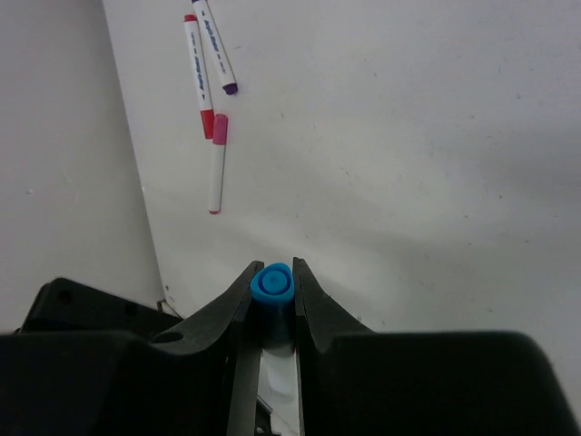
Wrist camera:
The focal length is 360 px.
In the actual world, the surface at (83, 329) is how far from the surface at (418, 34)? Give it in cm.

23.2 centimeters

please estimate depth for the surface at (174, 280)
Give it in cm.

64.8 centimeters

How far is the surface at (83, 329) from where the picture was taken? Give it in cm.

18.5 centimeters

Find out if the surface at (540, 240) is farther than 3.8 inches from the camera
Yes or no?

Yes

